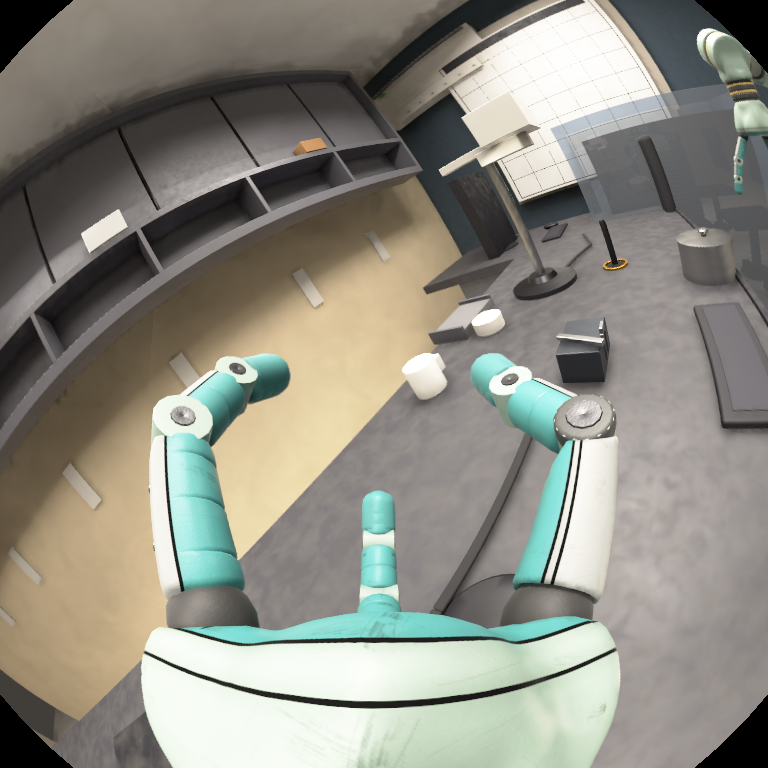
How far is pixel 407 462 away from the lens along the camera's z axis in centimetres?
60.2

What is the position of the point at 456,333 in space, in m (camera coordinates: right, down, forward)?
(0.237, -0.165, 0.943)

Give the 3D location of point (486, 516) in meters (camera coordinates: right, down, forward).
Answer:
(0.152, 0.196, 0.393)

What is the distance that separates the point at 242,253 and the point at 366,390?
1.35 m

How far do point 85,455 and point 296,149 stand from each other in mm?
2269

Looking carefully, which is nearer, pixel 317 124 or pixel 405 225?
pixel 317 124

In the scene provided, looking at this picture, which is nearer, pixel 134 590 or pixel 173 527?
pixel 173 527

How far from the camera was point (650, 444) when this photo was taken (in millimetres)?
301

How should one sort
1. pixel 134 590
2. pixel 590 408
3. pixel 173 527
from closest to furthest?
pixel 173 527
pixel 590 408
pixel 134 590

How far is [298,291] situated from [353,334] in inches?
20.73

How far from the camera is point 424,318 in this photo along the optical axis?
8.775 feet

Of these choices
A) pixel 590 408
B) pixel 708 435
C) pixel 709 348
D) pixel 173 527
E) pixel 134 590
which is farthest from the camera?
pixel 134 590

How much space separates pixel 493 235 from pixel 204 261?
167.3 centimetres

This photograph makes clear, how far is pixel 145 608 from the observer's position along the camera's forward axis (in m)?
1.11

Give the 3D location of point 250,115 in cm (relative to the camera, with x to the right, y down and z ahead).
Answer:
(-89.1, -179.3, 126.4)

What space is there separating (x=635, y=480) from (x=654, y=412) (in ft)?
0.44

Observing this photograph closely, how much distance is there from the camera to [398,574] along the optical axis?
1.260 feet

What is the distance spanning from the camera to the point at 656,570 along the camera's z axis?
0.18 meters

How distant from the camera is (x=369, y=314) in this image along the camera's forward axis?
229.8 cm

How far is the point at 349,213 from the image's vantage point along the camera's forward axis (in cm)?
218.7

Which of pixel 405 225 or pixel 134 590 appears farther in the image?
pixel 405 225

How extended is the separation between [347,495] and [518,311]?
0.77 meters

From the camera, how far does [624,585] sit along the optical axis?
194 mm
